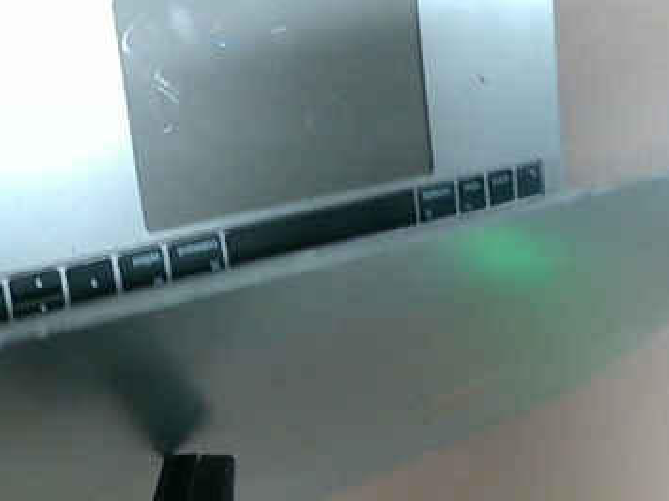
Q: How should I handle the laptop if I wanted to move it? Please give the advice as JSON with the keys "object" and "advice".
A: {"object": "laptop", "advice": "Clear away anything resting on it, then support the base from both sides and keep it level, without pressing on the keys or touchpad."}
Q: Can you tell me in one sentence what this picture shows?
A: A close-up shows part of a silver laptop with black keys and a touchpad, with a greyish sheet-like surface covering part of the keyboard and a green glow on it.
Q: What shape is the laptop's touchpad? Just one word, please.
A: Rectangular
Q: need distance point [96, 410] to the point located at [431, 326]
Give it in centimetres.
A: 11.4 cm or so.
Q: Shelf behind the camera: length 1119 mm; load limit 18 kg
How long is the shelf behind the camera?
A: The shelf behind the camera is 1119 mm long.
